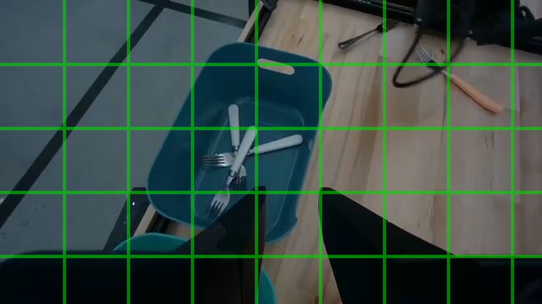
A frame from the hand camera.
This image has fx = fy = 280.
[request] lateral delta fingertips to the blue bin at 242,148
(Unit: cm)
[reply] Left 6.2 cm.
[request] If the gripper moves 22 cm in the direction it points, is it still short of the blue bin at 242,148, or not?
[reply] Yes.
